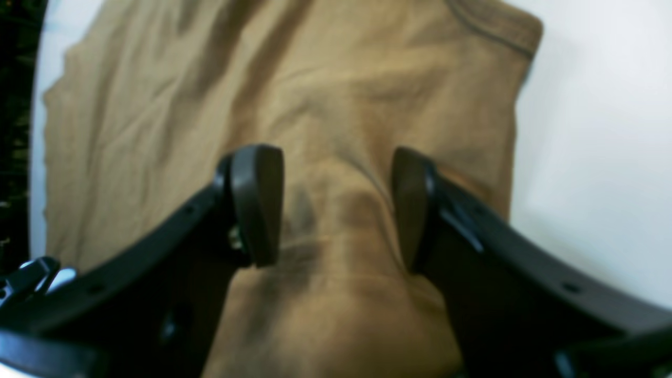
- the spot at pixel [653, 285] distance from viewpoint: 3 in
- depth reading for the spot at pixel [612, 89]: 3 in
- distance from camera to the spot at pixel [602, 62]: 3 in
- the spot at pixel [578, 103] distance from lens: 3 in
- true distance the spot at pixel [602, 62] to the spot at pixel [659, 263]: 2 in
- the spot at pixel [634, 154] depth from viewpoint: 3 in
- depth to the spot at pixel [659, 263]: 3 in
